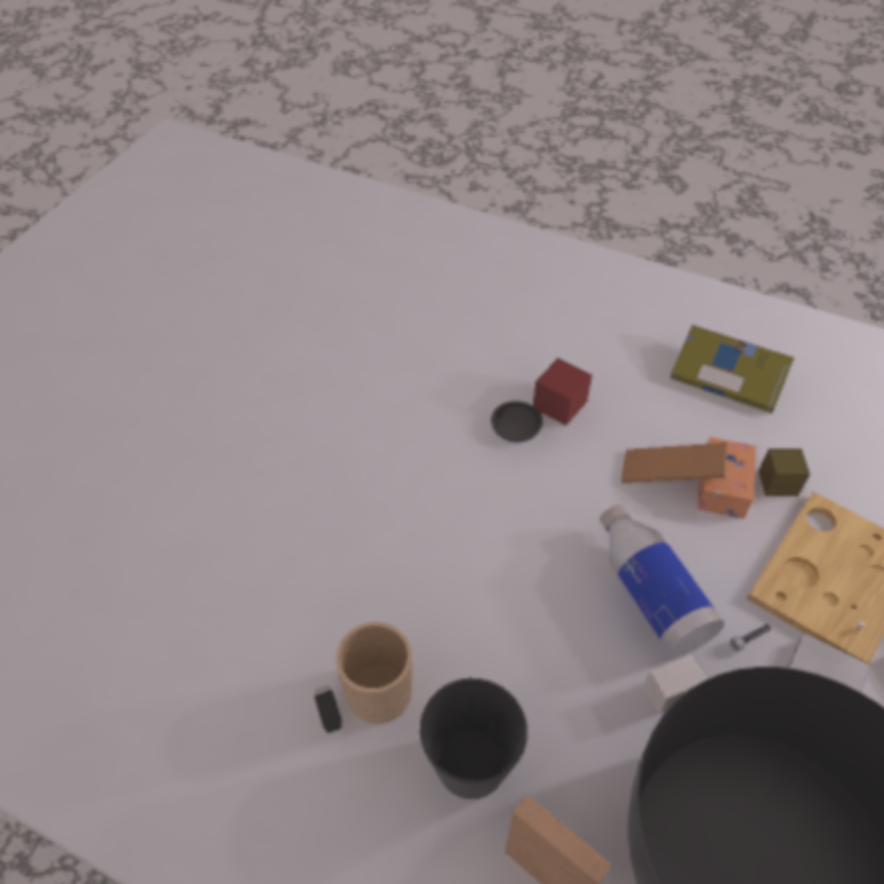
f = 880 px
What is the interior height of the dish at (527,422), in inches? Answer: 0.4 in
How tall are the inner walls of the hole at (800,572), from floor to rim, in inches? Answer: 0.3 in
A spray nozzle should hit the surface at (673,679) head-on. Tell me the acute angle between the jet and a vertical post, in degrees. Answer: 0 degrees
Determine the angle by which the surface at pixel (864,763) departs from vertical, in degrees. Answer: 10 degrees
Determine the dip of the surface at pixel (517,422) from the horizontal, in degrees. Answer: 2 degrees
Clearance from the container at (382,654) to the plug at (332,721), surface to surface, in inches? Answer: 0.4 in
